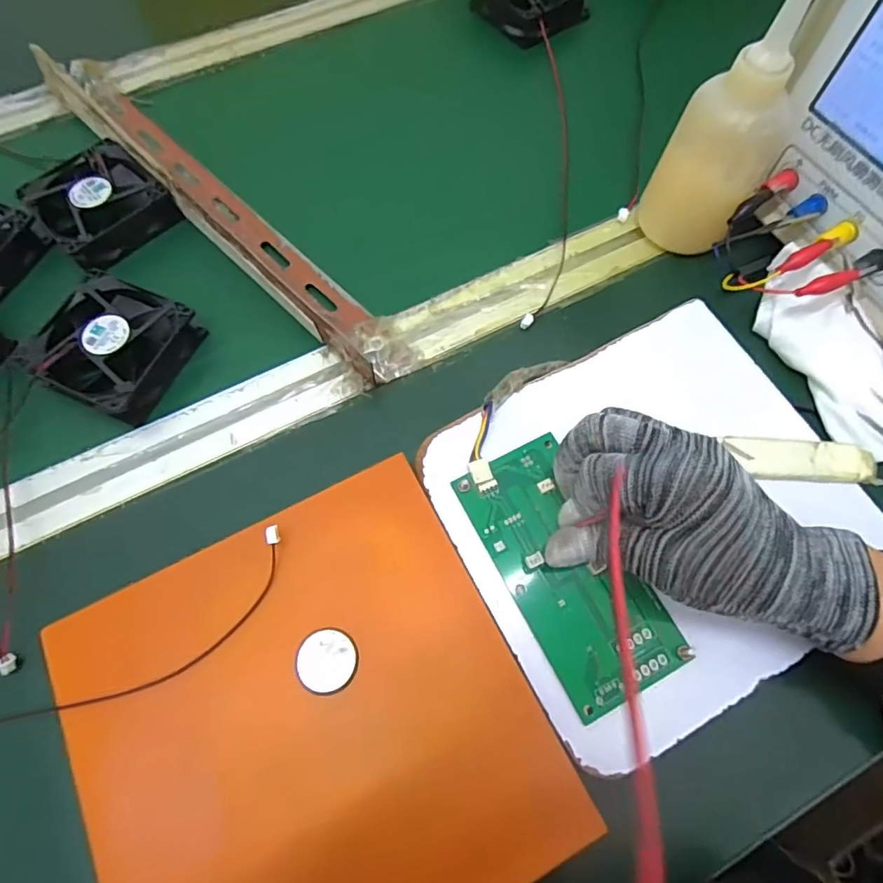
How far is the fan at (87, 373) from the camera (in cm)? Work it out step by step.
Opposite edges: (151, 291), (73, 399)
True span ≈ 8.5 cm
Apparent span = √((151 - 73)² + (399 - 291)²) = 133 px
Focal length ≈ 540 px
Depth = focal length × true span / apparent span = 540 × 8.5 / 133 = 34.5 cm
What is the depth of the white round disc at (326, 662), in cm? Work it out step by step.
Opposite edges: (325, 628), (325, 696)
True span ≈ 3.2 cm
Apparent span = 696 - 628 = 68 px
Depth = focal length × true span / apparent span = 540 × 3.2 / 68 = 25.4 cm
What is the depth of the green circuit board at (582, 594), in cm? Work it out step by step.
Opposite edges: (502, 455), (643, 690)
True span ≈ 14.2 cm
Apparent span = √((643 - 502)² + (690 - 455)²) = 274 px
Depth = focal length × true span / apparent span = 540 × 14.2 / 274 = 28.0 cm
